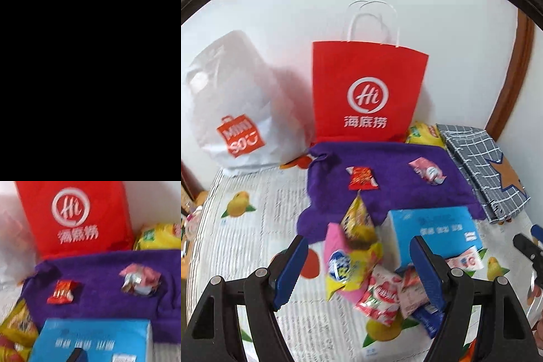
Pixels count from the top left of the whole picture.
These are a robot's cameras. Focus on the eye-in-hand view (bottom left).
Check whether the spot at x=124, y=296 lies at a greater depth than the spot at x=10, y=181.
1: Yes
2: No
2: No
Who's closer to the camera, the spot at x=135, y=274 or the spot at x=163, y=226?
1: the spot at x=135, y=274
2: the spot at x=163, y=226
1: the spot at x=135, y=274
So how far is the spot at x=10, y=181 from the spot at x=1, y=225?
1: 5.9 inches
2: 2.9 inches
1: 5.9 inches
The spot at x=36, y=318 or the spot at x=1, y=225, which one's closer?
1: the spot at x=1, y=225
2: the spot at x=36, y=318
2: the spot at x=36, y=318
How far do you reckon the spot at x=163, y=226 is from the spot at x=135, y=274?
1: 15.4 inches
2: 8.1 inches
2: 8.1 inches
